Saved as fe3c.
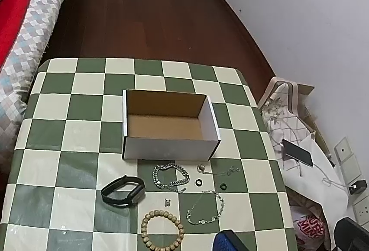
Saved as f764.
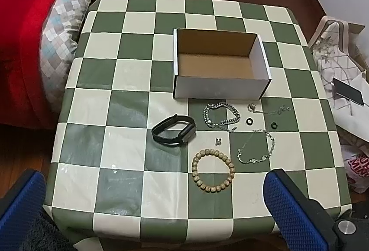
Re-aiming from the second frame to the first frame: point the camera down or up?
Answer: up
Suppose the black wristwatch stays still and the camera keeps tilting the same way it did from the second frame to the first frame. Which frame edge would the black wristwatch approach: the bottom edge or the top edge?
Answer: the bottom edge
